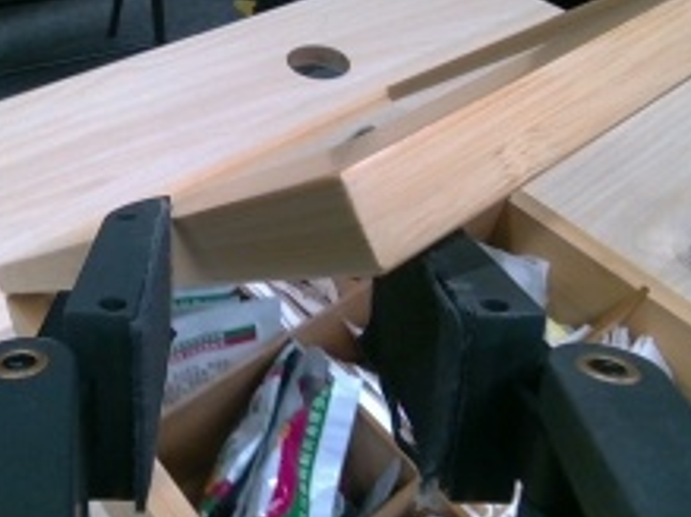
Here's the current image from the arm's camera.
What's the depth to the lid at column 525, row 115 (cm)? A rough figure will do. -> Roughly 8 centimeters.
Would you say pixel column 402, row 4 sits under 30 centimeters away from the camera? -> nope
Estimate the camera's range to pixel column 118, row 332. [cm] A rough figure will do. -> Pixel column 118, row 332 sits about 7 centimeters away.
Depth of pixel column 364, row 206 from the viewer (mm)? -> It's 73 millimeters away.
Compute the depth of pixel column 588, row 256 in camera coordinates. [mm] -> Around 324 millimeters.
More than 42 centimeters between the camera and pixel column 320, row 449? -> nope
